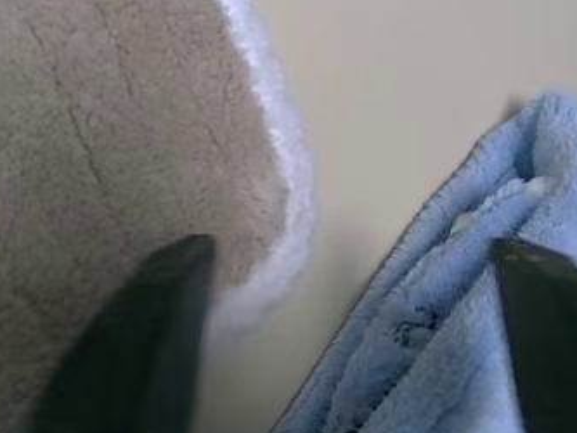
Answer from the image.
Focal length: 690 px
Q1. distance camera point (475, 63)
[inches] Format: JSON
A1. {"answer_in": 8.9}

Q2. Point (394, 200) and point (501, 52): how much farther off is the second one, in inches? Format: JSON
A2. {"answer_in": 1.4}

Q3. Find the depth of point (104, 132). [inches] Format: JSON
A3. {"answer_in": 5.5}

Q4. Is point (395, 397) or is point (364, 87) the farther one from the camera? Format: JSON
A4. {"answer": "point (364, 87)"}

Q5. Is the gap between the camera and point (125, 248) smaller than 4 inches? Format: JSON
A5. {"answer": false}

